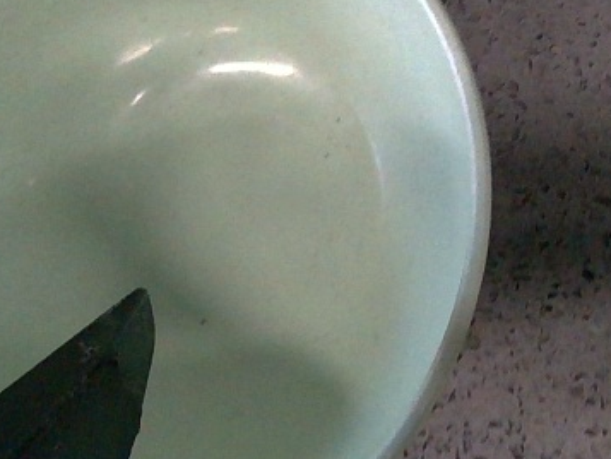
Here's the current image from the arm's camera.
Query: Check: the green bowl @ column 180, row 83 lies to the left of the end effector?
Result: Yes.
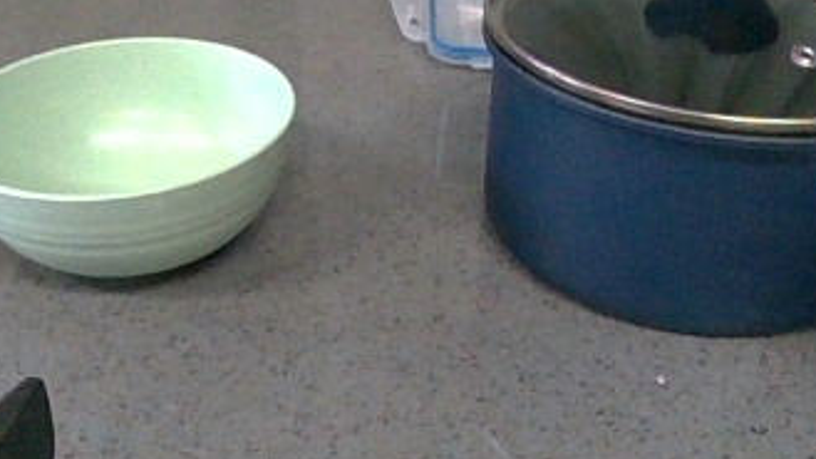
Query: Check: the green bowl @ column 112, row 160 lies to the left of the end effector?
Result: Yes.
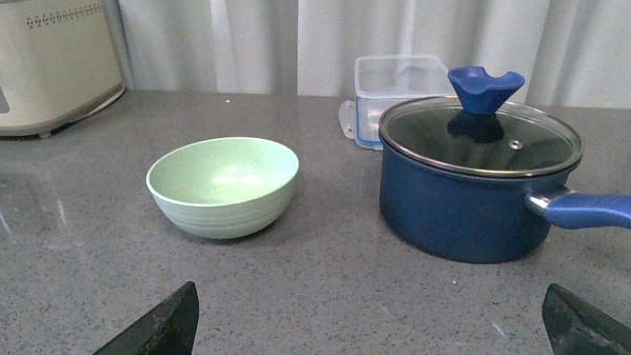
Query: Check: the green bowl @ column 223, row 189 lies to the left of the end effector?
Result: Yes.
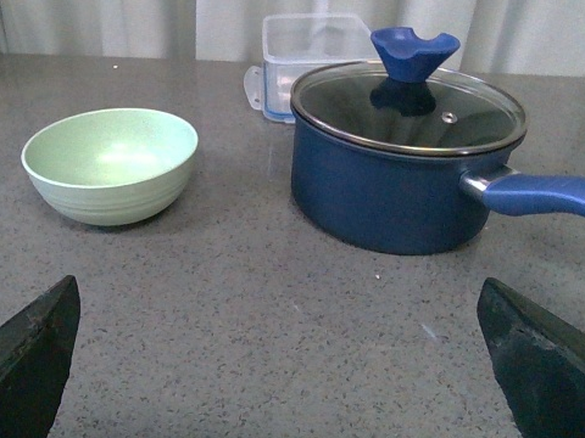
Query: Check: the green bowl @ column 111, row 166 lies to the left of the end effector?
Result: Yes.
